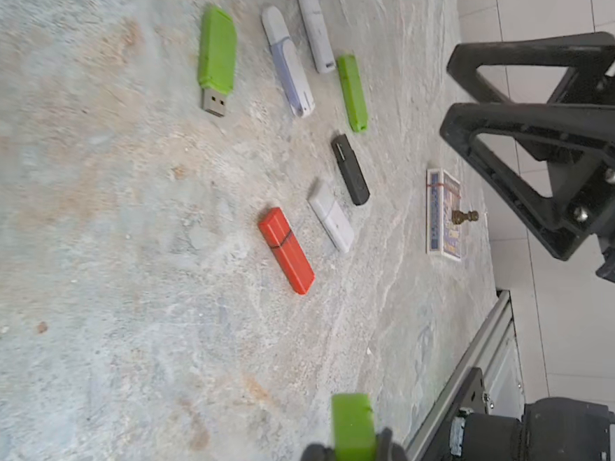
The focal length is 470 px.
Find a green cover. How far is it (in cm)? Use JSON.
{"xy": [352, 417], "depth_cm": 9.8}
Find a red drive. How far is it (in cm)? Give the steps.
Pixel: (273, 224)
Opposite edges: (267, 213), (309, 289)
Size in pixels = √((309 - 267)² + (289 - 213)²) = 87 px
True size ≈ 5.4 cm
Depth = focal length × true size / size in pixels = 470 × 5.4 / 87 = 29.2 cm
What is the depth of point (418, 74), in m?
0.502
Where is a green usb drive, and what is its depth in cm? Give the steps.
Pixel: (217, 26)
Opposite edges: (212, 114), (221, 9)
Size in pixels = √((221 - 212)² + (114 - 9)²) = 105 px
True size ≈ 5.4 cm
Depth = focal length × true size / size in pixels = 470 × 5.4 / 105 = 24.2 cm
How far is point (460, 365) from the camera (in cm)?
52.3
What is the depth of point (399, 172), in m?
0.437
